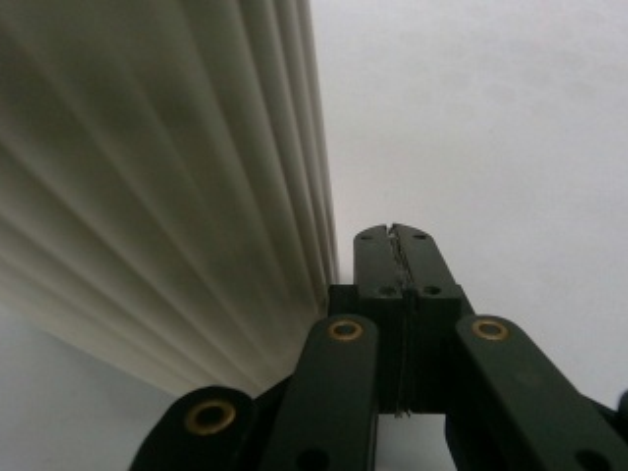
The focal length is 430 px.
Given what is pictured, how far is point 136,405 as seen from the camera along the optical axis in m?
0.11

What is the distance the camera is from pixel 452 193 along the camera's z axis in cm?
13.6

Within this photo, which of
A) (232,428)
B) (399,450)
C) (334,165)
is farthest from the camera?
(334,165)

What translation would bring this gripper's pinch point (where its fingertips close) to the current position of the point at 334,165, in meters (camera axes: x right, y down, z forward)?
(-0.012, -0.033, 0.036)

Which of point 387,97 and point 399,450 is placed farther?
point 387,97

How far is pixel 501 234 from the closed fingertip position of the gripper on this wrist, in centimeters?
4.2

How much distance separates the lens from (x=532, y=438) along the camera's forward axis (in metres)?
0.05

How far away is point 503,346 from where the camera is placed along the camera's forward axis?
0.06 meters

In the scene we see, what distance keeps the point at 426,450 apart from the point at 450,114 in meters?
0.11

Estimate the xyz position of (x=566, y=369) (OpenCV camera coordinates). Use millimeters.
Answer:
(65, 34, 103)

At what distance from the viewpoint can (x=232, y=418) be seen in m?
0.06

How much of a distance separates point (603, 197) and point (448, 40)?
92mm

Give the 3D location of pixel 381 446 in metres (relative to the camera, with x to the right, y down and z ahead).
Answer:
(0.016, 0.050, 0.100)

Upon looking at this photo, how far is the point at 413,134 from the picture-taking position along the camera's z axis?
0.495 ft

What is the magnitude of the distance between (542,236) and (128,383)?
0.408ft

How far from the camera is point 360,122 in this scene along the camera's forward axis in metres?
0.16

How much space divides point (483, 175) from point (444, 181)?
1.3cm

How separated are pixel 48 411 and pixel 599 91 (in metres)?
0.21

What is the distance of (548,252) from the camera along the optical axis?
121 millimetres

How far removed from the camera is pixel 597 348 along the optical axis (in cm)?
10.5

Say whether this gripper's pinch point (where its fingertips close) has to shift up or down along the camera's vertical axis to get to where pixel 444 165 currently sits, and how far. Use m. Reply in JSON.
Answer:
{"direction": "up", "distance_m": 0.032}

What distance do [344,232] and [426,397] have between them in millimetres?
65

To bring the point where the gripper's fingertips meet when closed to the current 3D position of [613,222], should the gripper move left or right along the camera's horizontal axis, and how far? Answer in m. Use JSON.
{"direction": "right", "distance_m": 0.073}

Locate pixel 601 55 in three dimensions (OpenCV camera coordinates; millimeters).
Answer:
(116, -73, 161)

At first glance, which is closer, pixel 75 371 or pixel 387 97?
pixel 75 371

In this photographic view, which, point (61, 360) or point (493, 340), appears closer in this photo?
point (493, 340)

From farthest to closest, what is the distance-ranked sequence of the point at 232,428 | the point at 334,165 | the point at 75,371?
the point at 334,165 > the point at 75,371 > the point at 232,428
